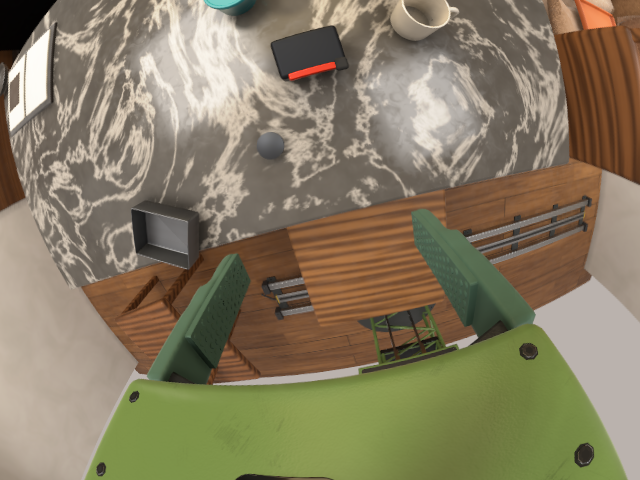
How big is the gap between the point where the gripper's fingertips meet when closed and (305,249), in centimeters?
71.2

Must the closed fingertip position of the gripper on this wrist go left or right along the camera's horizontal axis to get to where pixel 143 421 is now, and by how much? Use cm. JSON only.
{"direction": "left", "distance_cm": 4.6}

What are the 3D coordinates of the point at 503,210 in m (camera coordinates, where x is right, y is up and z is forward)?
(1.150, 0.185, 1.282)

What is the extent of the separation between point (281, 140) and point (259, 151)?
5.0cm

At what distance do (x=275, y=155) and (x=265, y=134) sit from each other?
0.047 m

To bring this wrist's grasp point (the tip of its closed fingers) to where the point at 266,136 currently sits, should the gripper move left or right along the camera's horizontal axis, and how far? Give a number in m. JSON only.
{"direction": "left", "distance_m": 0.108}

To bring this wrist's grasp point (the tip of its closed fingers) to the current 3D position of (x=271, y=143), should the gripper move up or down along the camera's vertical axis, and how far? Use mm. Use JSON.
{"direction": "up", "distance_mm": 195}

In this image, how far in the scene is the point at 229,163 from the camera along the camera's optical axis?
494 millimetres

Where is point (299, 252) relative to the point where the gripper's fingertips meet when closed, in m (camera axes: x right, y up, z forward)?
(-0.074, -0.038, 0.716)

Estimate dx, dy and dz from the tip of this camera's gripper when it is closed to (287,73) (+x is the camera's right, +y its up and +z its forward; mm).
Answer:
(-59, 290, 217)

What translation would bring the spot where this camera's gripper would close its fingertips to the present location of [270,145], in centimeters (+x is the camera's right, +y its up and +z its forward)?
(-10.1, 19.1, 31.9)

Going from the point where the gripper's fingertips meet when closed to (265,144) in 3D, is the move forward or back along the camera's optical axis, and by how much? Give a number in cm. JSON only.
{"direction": "forward", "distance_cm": 31.8}

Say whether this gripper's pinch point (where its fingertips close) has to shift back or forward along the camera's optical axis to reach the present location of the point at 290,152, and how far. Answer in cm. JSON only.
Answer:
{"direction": "forward", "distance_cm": 33.8}

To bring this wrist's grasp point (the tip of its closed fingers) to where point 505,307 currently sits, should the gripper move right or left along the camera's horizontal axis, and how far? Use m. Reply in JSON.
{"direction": "right", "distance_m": 0.050}

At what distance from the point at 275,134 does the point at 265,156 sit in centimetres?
4.9

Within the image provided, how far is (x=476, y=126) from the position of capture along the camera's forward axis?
43.9 centimetres

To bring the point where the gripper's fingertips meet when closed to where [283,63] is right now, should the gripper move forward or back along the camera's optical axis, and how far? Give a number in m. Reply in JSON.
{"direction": "forward", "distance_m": 0.209}

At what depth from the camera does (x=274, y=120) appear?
454mm

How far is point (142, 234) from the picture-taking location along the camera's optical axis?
54.7cm

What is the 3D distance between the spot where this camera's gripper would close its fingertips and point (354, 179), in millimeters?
389
